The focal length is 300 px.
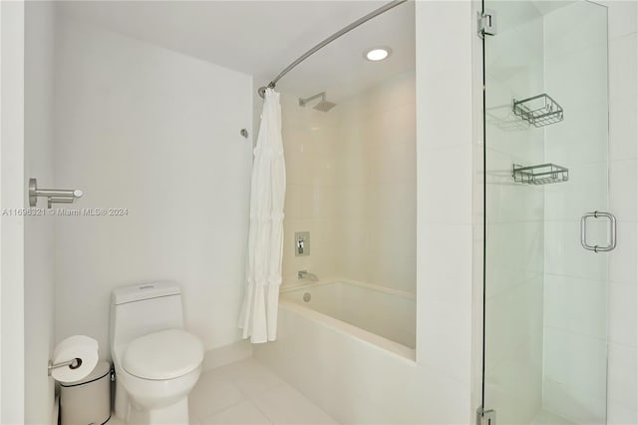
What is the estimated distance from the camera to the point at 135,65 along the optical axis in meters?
1.93

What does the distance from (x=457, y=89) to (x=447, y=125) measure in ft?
0.45

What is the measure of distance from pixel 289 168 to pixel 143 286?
143 cm

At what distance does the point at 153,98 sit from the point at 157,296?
1.30 metres

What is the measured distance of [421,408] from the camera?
49.1 inches

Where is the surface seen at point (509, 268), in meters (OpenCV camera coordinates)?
(0.82, 0.24, 1.27)

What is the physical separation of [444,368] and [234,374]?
1.58 meters

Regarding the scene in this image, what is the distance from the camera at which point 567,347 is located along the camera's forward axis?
1.46 m

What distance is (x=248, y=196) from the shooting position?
2404mm

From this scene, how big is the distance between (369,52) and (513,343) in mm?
1876

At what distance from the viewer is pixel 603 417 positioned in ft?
4.47

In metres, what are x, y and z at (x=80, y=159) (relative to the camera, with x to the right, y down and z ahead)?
(-1.40, -0.31, 1.74)

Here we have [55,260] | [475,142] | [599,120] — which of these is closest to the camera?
[475,142]

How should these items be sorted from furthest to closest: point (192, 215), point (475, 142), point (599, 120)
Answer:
point (192, 215) → point (599, 120) → point (475, 142)

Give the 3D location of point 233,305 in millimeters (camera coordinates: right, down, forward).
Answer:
(-669, 731, 2332)

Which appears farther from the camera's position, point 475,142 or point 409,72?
point 409,72

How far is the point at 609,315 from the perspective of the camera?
4.47 ft

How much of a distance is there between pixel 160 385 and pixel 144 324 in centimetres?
55

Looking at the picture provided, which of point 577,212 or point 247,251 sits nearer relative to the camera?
point 577,212

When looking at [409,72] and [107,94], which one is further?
[409,72]

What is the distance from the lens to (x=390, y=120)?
95.3 inches

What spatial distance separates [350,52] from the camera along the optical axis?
2.03 meters

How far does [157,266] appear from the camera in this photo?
200cm
